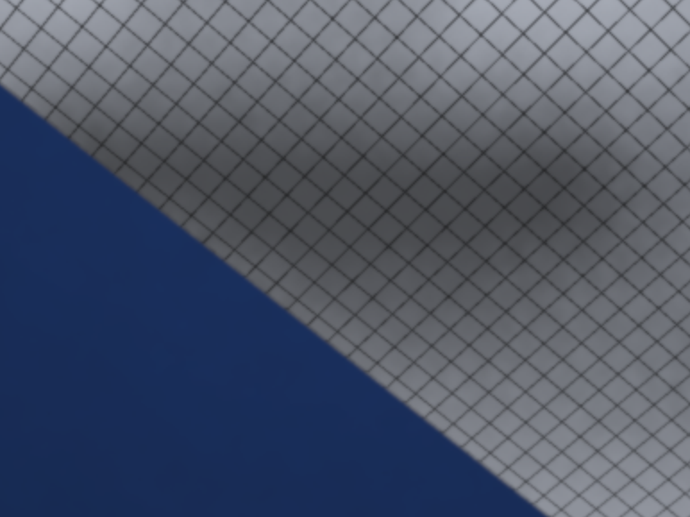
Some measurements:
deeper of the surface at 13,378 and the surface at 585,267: the surface at 13,378
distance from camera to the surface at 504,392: 36.0 centimetres
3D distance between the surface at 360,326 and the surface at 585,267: 7.2 centimetres
